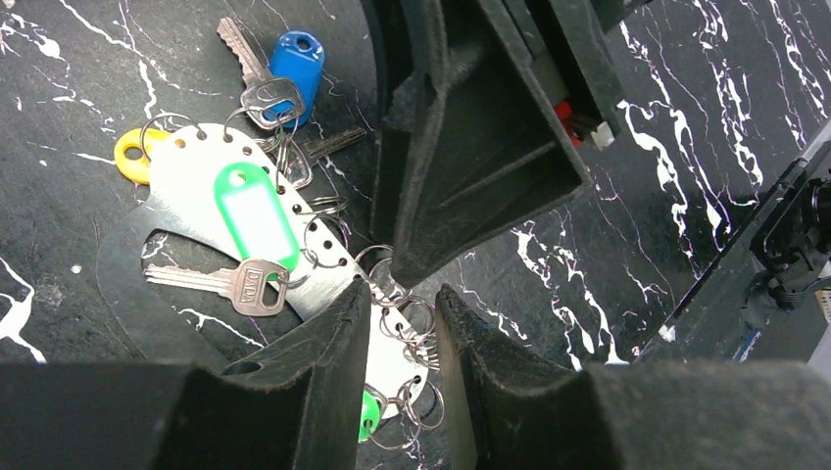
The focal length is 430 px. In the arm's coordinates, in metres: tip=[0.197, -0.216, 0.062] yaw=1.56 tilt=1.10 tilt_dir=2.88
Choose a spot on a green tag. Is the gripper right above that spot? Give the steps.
Green tag: pixel (373, 416)
Spot straight below the gripper: (355, 293)
Error right in the picture ≈ 0.009 m
Error up in the picture ≈ -0.053 m
Picture right, in the arm's axes = (cos(yaw), sin(yaw)) = (cos(1.56), sin(1.56)) = (0.011, 1.000)
Picture up, in the arm's axes = (-sin(yaw), cos(yaw)) = (-1.000, 0.011)
Move = error right · picture right + error up · picture up = 0.009 · (0.011, 1.000) + (-0.053) · (-1.000, 0.011) = (0.053, 0.008) m
Goal = tip + move = (0.197, -0.216) + (0.053, 0.008) = (0.250, -0.208) m
Length of the move = √(0.053² + 0.008²) = 0.054 m
Lined up (within 0.02 m)? 0.054 ≥ 0.02, so no
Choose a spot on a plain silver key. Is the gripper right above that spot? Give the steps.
Plain silver key: pixel (237, 284)
Spot straight below the gripper: (355, 293)
Error right in the picture ≈ -0.050 m
Error up in the picture ≈ 0.002 m
Picture right, in the arm's axes = (cos(yaw), sin(yaw)) = (cos(1.56), sin(1.56)) = (0.011, 1.000)
Picture up, in the arm's axes = (-sin(yaw), cos(yaw)) = (-1.000, 0.011)
Move = error right · picture right + error up · picture up = -0.050 · (0.011, 1.000) + 0.002 · (-1.000, 0.011) = (-0.003, -0.050) m
Goal = tip + move = (0.197, -0.216) + (-0.003, -0.050) = (0.194, -0.266) m
Length of the move = √((-0.003)² + (-0.050)²) = 0.050 m
Lined up (within 0.02 m)? 0.050 ≥ 0.02, so no
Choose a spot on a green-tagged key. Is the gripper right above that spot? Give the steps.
Green-tagged key: pixel (249, 205)
Spot straight below the gripper: (355, 293)
Error right in the picture ≈ -0.048 m
Error up in the picture ≈ 0.032 m
Picture right, in the arm's axes = (cos(yaw), sin(yaw)) = (cos(1.56), sin(1.56)) = (0.011, 1.000)
Picture up, in the arm's axes = (-sin(yaw), cos(yaw)) = (-1.000, 0.011)
Move = error right · picture right + error up · picture up = -0.048 · (0.011, 1.000) + 0.032 · (-1.000, 0.011) = (-0.033, -0.048) m
Goal = tip + move = (0.197, -0.216) + (-0.033, -0.048) = (0.164, -0.264) m
Length of the move = √((-0.033)² + (-0.048)²) = 0.058 m
Lined up (within 0.02 m)? 0.058 ≥ 0.02, so no
